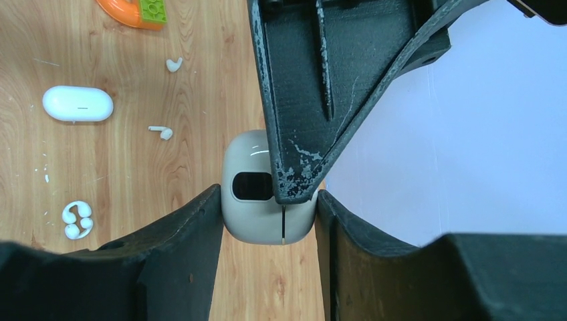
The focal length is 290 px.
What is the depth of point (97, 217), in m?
0.347
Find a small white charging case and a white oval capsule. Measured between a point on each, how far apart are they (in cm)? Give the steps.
Small white charging case: at (251, 207), depth ≈ 12.5 cm
White oval capsule: at (73, 103), depth ≈ 31.9 cm
Offset across the image ≈ 23.5 cm
Depth offset = 31.9 − 12.5 = 19.4 cm
Distance = √(offset across the image² + depth offset²) = √(23.5² + 19.4²) = 30.5 cm
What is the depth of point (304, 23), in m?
0.103
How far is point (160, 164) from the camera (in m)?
0.405
